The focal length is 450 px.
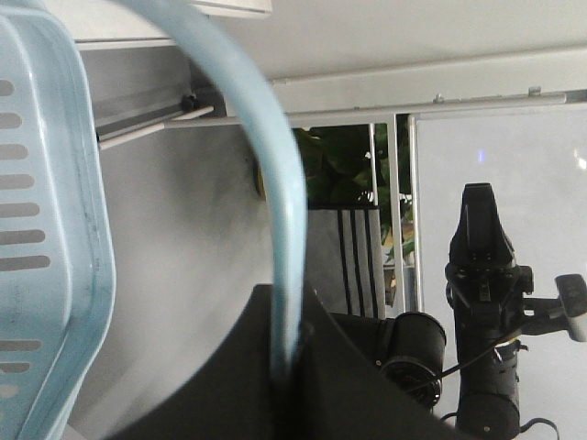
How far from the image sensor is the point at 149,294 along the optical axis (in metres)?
1.418

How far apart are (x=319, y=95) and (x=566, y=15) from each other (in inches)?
28.32

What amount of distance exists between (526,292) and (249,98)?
0.412 m

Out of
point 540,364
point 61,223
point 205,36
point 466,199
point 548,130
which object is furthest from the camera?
point 540,364

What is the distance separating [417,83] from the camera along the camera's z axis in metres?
1.419

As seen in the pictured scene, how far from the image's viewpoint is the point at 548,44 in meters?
1.259

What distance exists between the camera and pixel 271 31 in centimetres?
152.3

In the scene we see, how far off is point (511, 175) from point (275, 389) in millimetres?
1105

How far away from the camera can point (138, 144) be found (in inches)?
54.66

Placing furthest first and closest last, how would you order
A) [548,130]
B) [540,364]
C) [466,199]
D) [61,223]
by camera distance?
[540,364], [548,130], [466,199], [61,223]

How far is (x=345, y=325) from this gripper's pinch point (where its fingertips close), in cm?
39.9

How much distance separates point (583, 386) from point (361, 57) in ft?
3.663

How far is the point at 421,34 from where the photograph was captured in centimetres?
136.1

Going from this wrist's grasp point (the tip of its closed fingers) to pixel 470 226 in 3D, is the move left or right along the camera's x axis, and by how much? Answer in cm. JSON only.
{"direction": "right", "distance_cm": 16.6}

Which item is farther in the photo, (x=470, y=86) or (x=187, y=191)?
(x=187, y=191)

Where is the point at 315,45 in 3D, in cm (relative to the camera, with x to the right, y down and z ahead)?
(10.5, -51.5, 147.9)

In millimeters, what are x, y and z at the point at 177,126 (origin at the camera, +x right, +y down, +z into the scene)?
(-348, -250, 1491)

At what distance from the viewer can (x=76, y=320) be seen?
276mm

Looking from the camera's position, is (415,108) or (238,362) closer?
(238,362)

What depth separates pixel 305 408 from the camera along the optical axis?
7.3 cm

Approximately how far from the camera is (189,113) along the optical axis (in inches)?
62.90

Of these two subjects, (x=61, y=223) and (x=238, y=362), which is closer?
(x=238, y=362)

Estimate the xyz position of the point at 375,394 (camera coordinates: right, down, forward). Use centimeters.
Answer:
(1.4, 2.9, 6.9)

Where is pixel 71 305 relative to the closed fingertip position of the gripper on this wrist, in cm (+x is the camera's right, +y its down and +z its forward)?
(-12.9, 3.3, 15.7)

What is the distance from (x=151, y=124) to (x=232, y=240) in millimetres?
648

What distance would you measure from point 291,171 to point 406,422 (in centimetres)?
4.4

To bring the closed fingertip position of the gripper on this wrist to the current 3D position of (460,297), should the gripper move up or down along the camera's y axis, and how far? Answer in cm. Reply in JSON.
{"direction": "down", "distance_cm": 5.6}
